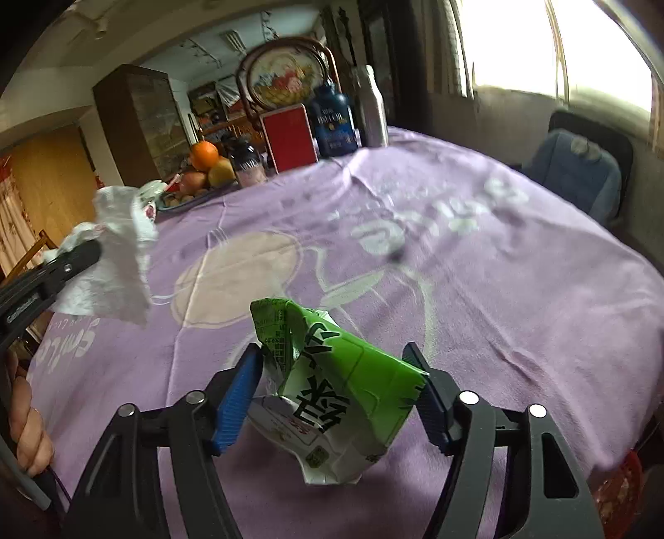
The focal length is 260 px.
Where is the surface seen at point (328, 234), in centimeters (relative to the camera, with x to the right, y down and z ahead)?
(-0.6, -5.3, 27.4)

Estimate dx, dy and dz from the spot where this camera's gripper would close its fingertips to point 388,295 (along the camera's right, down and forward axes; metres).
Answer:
(0.040, -0.027, 0.059)

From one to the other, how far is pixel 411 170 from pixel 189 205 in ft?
1.530

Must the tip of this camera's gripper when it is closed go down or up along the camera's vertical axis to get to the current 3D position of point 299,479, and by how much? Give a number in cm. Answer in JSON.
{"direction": "down", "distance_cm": 6.4}

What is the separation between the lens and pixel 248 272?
0.251 metres

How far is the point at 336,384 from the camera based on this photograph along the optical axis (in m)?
0.084

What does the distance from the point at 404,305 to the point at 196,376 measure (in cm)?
16.3

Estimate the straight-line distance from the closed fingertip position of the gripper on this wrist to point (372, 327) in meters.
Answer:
0.048

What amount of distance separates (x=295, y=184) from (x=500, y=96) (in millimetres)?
1198

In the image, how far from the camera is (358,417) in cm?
8.1

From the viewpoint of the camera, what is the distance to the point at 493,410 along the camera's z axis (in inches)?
2.43

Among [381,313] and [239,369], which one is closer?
[239,369]

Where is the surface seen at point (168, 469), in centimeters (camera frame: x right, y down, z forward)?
(-10.6, 12.0, 10.5)

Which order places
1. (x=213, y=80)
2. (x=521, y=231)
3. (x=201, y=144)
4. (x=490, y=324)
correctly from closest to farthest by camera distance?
(x=490, y=324) < (x=521, y=231) < (x=201, y=144) < (x=213, y=80)

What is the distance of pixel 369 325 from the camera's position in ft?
0.563

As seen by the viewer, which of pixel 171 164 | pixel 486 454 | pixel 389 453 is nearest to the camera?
pixel 486 454

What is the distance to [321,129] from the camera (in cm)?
49.5

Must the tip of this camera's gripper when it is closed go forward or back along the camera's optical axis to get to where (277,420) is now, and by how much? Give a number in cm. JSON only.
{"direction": "back", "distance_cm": 3.8}

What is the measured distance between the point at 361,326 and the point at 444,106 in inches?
67.71

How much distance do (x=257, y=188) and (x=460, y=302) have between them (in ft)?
1.429

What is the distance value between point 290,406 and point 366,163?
1.534 feet

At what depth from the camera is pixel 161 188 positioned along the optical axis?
1.957ft

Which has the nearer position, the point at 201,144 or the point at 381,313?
the point at 381,313

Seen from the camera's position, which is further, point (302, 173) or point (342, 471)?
point (302, 173)

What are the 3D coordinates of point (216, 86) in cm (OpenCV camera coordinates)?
(-221.6, -372.1, 336.8)

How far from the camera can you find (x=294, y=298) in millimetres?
208

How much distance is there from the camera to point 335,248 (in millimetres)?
249
